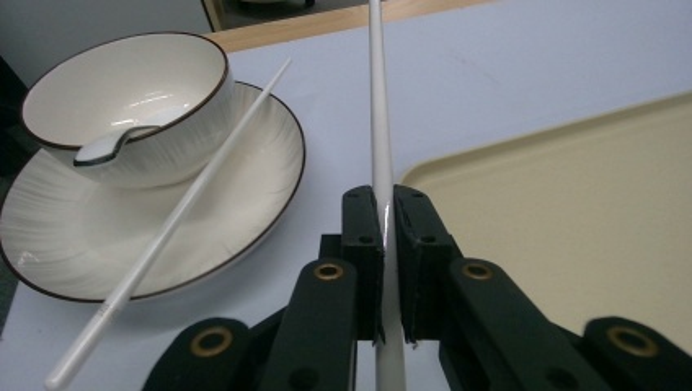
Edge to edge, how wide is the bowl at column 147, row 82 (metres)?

0.112 m.

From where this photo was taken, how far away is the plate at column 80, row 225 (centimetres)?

22.3 cm.

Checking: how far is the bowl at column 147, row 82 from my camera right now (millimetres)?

249 mm.

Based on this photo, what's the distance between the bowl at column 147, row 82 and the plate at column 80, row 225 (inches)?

4.2 in.

